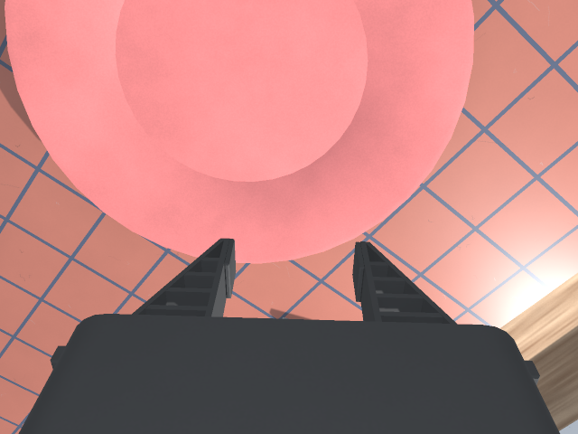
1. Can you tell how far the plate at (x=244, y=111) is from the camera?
Relative to the camera, the plate at (x=244, y=111) sits at a depth of 25.2cm.
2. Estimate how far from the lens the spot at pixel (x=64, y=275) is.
The depth at the spot at pixel (x=64, y=275) is 31.0cm.
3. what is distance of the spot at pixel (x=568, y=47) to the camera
The z-distance from the camera to the spot at pixel (x=568, y=47) is 23.9cm.
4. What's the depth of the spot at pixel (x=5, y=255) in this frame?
From where the picture was taken, the spot at pixel (x=5, y=255) is about 30.4cm away.
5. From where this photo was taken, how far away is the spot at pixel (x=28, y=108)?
The depth at the spot at pixel (x=28, y=108) is 24.2cm.
